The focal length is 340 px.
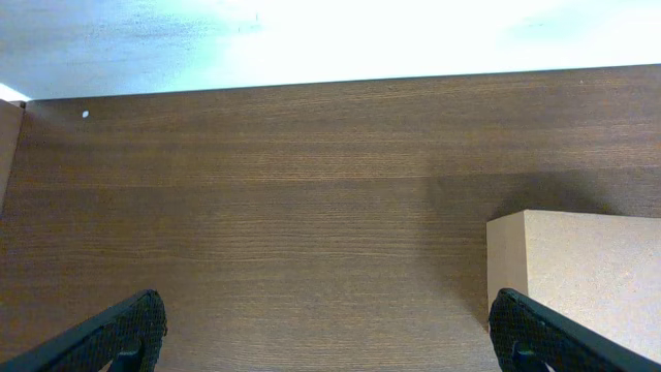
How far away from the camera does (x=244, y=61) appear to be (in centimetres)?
44.2

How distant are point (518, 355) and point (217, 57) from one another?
45.4cm

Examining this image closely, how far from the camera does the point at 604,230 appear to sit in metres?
0.319

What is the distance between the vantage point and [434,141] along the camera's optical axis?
1.516ft

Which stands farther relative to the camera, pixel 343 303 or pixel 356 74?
pixel 356 74

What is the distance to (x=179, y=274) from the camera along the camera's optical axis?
443 mm

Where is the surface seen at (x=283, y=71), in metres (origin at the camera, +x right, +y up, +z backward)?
(-0.067, 0.161, -0.468)

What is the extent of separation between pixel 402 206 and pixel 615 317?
23.6 cm

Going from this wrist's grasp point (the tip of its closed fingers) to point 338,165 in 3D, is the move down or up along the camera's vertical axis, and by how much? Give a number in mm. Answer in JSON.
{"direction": "up", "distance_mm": 63}

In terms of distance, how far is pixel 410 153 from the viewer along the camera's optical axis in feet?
1.509

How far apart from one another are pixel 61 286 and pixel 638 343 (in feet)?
2.162

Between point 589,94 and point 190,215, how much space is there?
1.898 ft

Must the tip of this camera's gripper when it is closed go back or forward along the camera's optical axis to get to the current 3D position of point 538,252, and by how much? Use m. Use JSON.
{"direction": "forward", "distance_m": 0.224}

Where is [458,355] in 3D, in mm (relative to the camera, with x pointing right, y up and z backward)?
(150, -201, -395)

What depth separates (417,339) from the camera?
1.319ft

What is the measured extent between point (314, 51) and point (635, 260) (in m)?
0.408

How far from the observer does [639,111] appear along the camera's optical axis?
17.76 inches

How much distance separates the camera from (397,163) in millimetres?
458

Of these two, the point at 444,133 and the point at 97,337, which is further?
the point at 444,133

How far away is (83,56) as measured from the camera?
424mm

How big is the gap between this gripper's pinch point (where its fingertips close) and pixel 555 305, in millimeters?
306

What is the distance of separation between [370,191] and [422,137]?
0.106 metres

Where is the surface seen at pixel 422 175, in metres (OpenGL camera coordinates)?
(0.123, 0.016, -0.451)

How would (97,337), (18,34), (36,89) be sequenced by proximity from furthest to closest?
(36,89), (18,34), (97,337)

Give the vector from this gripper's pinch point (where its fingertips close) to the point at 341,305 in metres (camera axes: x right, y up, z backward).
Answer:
(0.013, -0.114, -0.323)

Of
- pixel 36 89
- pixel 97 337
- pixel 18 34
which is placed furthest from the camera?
pixel 36 89
